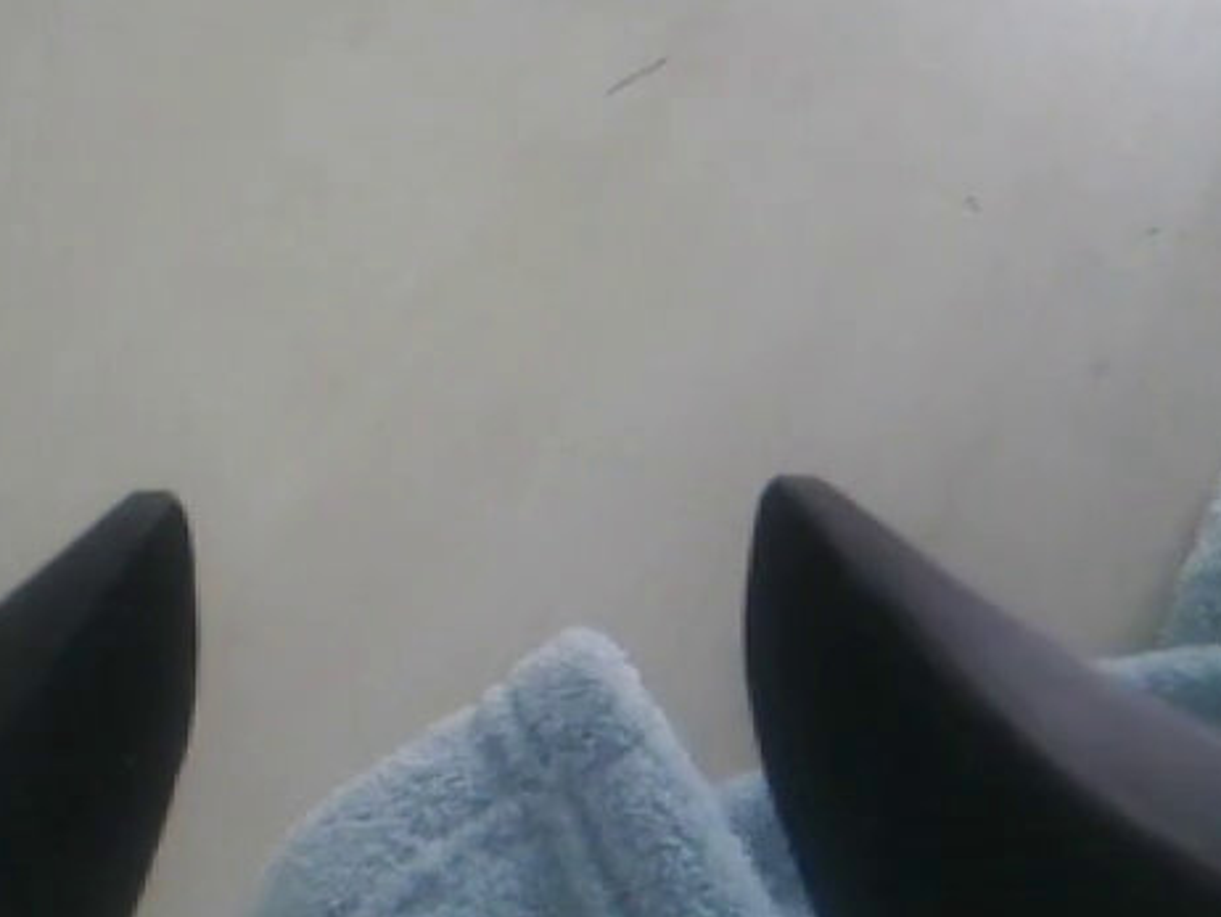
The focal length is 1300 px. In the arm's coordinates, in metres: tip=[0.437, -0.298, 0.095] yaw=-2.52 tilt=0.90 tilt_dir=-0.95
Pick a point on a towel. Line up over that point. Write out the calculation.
Towel: pixel (519, 886)
Where the gripper would land: (480, 829)
Error right in the image ≈ 0.006 m
Error up in the image ≈ -0.009 m
Image right, in the arm's axes = (cos(yaw), sin(yaw)) = (cos(-2.52), sin(-2.52)) = (-0.813, -0.582)
Image up, in the arm's axes = (-sin(yaw), cos(yaw)) = (0.582, -0.813)
Move = error right × image right + error up × image up = 0.006 × (-0.813, -0.582) + (-0.009) × (0.582, -0.813) = (-0.010, 0.004) m
Goal = tip + move = (0.437, -0.298) + (-0.010, 0.004) = (0.427, -0.294) m
Distance to move = √((-0.010)² + 0.004²) = 0.011 m
Lined up already (within 0.02 m)? 0.011 < 0.02, so yes
